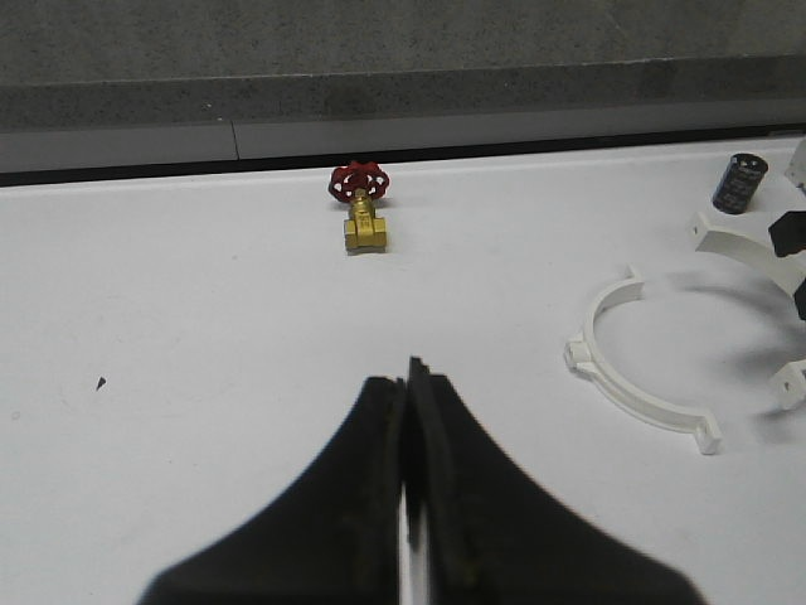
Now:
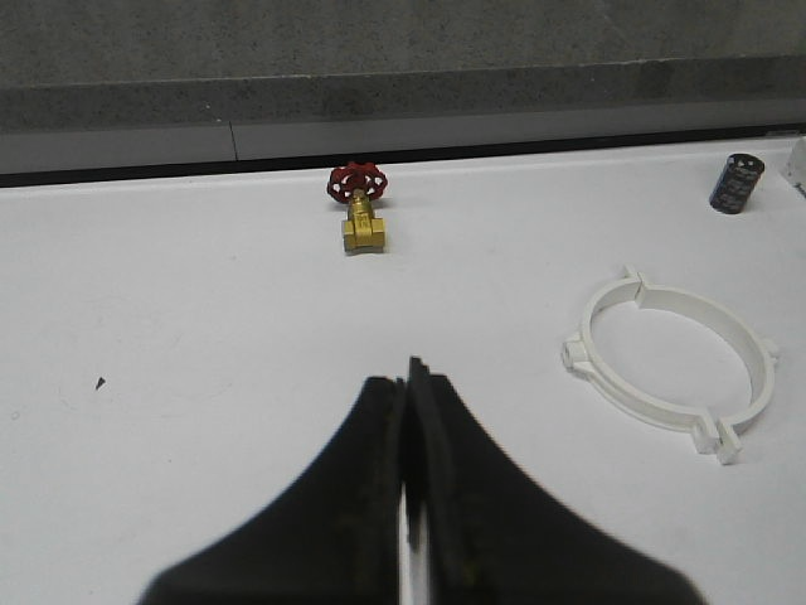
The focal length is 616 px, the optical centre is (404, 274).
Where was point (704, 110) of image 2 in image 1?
[707, 109]
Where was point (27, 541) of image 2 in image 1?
[27, 541]
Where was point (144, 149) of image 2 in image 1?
[145, 148]
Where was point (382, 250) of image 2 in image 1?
[383, 249]
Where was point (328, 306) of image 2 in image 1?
[329, 306]
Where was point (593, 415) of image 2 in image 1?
[596, 415]
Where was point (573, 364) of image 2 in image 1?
[576, 365]
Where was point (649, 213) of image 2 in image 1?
[651, 213]
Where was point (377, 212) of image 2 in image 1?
[378, 211]
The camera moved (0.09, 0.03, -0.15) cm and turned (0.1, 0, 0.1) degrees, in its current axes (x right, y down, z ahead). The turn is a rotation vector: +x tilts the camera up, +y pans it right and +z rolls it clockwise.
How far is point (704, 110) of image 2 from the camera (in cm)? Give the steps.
In image 1: (707, 109)
Lens distortion: small
With the camera's turn undone = (707, 109) rotated by (-0.1, 0, -0.1) degrees = (707, 110)
Shift in x = 707 − 704 = 3 px, too small to triangulate
Estimated depth ≈ 62.3 cm
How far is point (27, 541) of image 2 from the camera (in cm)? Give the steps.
In image 1: (27, 541)
Lens distortion: small
With the camera's turn undone = (27, 541) rotated by (-0.1, 0, -0.1) degrees = (27, 543)
Shift in y = 543 − 541 = 2 px, too small to triangulate
Estimated depth ≈ 34.1 cm
